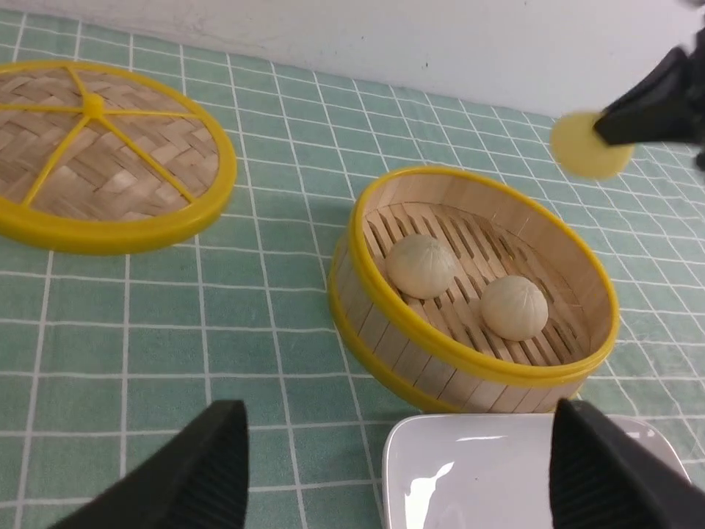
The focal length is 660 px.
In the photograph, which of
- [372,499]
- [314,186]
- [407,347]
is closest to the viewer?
[372,499]

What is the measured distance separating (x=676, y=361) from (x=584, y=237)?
0.540 feet

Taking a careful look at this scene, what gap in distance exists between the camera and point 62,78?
1.776 feet

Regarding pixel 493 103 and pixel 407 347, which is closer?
pixel 407 347

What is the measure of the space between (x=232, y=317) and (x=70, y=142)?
0.177 meters

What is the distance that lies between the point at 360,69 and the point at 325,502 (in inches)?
21.94

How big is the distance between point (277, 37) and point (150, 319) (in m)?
0.425

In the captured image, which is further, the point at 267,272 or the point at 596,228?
the point at 596,228

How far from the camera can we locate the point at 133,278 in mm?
453

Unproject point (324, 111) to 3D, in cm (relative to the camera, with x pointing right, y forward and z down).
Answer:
(-2.9, 70.8, -16.3)

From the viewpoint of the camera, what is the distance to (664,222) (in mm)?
790

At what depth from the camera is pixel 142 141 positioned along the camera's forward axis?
0.519m

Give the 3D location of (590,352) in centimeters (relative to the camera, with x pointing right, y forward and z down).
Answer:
(17.8, 49.2, 6.6)

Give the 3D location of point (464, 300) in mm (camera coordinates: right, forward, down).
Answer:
(87, 508, 28)

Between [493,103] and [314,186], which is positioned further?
[493,103]

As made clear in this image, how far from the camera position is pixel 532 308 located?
480mm

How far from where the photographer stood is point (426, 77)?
0.822 metres

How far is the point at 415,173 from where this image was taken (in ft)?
1.868

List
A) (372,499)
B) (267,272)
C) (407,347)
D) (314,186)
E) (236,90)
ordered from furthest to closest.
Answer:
(236,90)
(314,186)
(267,272)
(407,347)
(372,499)

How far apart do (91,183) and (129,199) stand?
2.8 cm

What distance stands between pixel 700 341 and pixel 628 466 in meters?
0.621

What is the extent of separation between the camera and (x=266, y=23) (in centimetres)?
73.0

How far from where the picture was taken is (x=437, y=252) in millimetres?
489
